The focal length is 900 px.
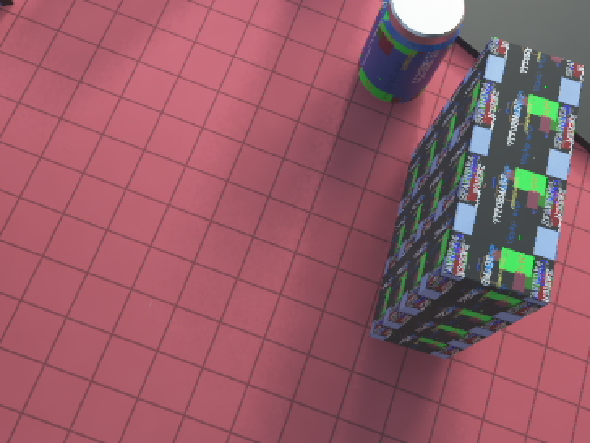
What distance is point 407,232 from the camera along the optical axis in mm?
655

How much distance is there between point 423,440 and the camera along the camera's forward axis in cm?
68.0

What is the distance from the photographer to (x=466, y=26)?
0.784m

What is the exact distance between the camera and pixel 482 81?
0.542m

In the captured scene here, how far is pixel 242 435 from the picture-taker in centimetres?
66.5

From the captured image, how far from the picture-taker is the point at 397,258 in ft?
2.183

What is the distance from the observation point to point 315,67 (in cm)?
75.7

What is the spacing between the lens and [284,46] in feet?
2.489
